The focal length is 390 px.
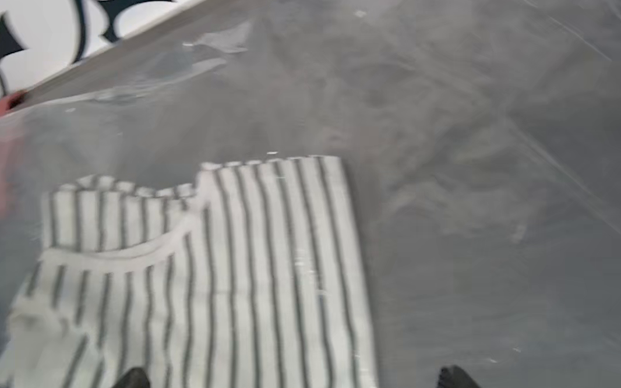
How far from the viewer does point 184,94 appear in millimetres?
403

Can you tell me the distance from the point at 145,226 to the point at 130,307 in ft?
0.223

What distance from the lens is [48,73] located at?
53.8cm

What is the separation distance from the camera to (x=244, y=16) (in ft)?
1.330

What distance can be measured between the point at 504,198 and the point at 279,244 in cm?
16.3

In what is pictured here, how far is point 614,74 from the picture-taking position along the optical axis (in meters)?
0.243

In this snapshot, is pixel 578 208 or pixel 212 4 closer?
pixel 578 208

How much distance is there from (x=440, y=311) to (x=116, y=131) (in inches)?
14.63

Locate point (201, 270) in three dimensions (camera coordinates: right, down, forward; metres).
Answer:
(-0.093, 0.059, 0.334)

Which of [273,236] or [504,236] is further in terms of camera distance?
[273,236]

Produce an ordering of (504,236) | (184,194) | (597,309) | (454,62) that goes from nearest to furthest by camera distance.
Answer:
(597,309), (504,236), (454,62), (184,194)

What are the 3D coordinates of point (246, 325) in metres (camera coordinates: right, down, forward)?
(-0.050, 0.093, 0.305)

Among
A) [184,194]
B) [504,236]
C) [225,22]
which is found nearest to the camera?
[504,236]

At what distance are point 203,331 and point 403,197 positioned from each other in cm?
18.4

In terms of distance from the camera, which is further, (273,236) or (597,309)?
(273,236)

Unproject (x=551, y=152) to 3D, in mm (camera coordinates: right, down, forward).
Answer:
(152, -25, 248)

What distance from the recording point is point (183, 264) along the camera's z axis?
34.3cm

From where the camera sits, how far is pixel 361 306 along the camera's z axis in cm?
27.4

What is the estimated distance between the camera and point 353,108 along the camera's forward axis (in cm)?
31.3

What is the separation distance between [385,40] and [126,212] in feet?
0.940

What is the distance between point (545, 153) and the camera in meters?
0.249

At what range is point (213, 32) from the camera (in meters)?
0.417

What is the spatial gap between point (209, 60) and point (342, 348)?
0.293 meters
